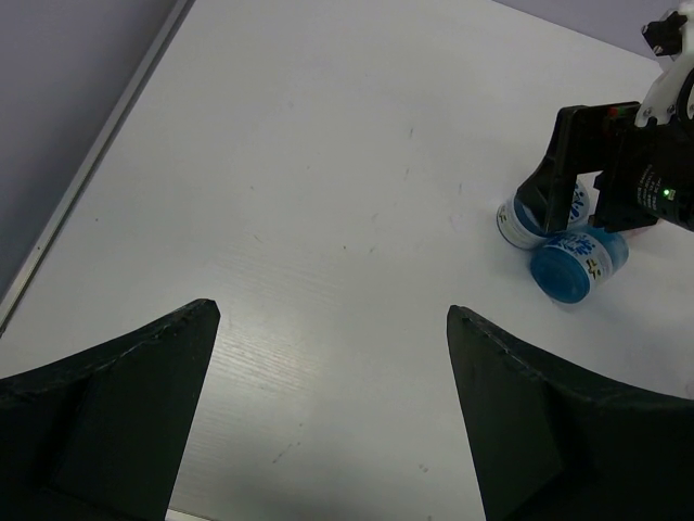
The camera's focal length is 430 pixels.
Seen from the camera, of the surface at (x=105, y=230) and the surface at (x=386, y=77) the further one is the surface at (x=386, y=77).
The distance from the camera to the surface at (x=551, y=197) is 338 millimetres.
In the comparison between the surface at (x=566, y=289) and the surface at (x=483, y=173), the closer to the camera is the surface at (x=566, y=289).
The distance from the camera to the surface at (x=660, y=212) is 291 millimetres.
